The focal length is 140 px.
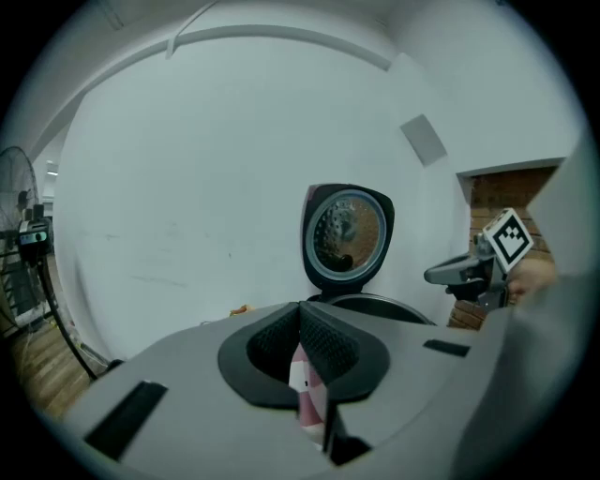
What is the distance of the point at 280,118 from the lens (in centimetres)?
40.2

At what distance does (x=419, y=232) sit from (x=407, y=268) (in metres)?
0.190

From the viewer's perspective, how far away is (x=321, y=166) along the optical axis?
447mm

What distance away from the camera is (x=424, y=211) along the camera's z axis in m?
0.559

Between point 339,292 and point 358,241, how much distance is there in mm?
144

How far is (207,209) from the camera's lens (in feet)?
1.293

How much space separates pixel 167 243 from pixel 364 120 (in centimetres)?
88.0

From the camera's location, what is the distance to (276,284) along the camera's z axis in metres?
0.458

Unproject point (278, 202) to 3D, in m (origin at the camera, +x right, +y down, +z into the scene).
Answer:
(-0.059, -0.108, 0.434)

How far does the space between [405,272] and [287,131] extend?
0.781 meters

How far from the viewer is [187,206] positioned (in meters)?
0.379

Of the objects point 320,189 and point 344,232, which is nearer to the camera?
point 320,189

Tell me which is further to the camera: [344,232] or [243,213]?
[243,213]

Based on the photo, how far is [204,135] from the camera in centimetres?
36.1

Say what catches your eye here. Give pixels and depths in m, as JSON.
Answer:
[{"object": "lid", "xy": [344, 234], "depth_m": 0.342}]

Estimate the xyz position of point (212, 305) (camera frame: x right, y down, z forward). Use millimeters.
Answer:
(-299, 242, 422)

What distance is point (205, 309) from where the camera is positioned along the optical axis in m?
0.419
